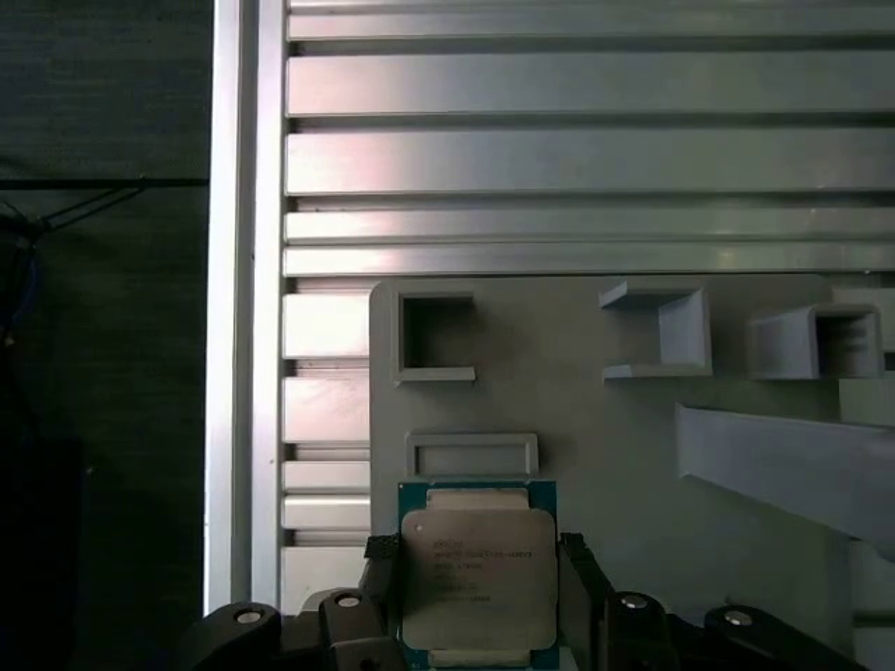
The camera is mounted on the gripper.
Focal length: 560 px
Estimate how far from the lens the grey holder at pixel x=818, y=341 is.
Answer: Approximately 24.1 centimeters
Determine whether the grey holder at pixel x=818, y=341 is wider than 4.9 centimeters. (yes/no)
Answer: No
